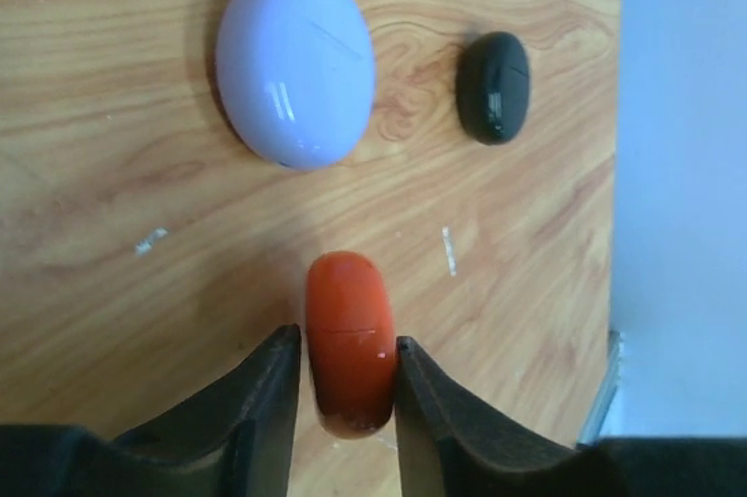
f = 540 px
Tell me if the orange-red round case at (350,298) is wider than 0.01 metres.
Yes.
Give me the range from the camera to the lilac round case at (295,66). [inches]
About 4.8 inches from the camera.
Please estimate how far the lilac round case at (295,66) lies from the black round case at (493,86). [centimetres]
Best guess: 13.0 centimetres.
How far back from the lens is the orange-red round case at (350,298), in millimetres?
123 millimetres from the camera.
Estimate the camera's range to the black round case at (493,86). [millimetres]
The black round case at (493,86) sits about 225 millimetres away.
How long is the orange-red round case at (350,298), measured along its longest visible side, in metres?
About 0.044 metres.
